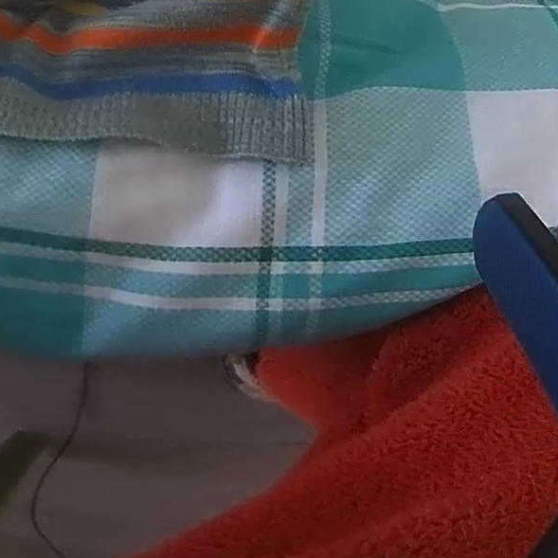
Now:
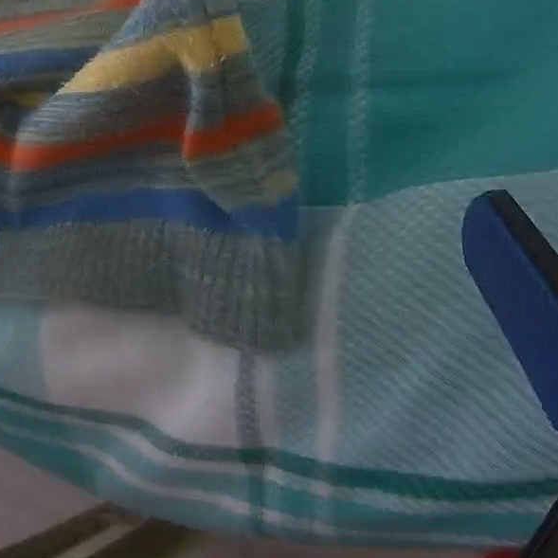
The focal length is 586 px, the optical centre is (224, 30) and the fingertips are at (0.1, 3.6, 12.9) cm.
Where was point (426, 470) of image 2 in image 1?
[382, 242]
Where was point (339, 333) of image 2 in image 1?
[328, 158]
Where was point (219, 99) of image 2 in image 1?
[293, 15]
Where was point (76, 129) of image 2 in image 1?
[179, 20]
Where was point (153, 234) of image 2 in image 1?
[204, 101]
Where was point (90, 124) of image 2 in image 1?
[194, 18]
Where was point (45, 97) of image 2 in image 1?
[117, 4]
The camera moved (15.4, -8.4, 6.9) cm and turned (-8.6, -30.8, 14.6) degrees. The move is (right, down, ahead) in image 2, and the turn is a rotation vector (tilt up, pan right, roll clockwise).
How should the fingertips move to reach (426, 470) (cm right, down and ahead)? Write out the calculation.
Same point in image 1: (382, 242)
Lens distortion: large, but it has little effect on this depth
With the camera's turn undone = (382, 242) rotated by (8.6, 30.8, -14.6) degrees = (870, 98)
Disparity in x = 870 - 426 = 444 px
Pixels from centre = 870 - 224 = 646 px
Depth = (focal length · move right - pixels from centre · move ahead) / disparity = (586 · 15.4 - 646 · 6.9) / 444 = (9024.4 - 4457.4) / 444 = 4567 / 444 = 10.3 cm
Right of the camera ≈ 4.8 cm
Down from the camera ≈ 10.4 cm
From the fingertips = (right, down, depth) - fingertips = (4.8, 10.4, 10.3) - (0.1, 3.6, 12.9) = (4.7, 6.8, -2.6) cm
Would the fingertips close on that exact spot? no
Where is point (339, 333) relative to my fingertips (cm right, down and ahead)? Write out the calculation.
Same point in image 1: (328, 158)
Lens distortion: large, but it has little effect on this depth
With the camera's turn undone = (328, 158) rotated by (8.6, 30.8, -14.6) degrees = (750, 5)
Disparity in x = 750 - 339 = 411 px
Pixels from centre = 750 - 224 = 526 px
Depth = (focal length · move right - pixels from centre · move ahead) / disparity = (586 · 15.4 - 526 · 6.9) / 411 = (9024.4 - 3629.4) / 411 = 5395 / 411 = 13.1 cm
Right of the camera ≈ 2.9 cm
Down from the camera ≈ 7.6 cm
From the fingertips = (right, down, depth) - fingertips = (2.9, 7.6, 13.1) - (0.1, 3.6, 12.9) = (2.8, 4.0, 0.2) cm
Would the fingertips close on that exact spot? no
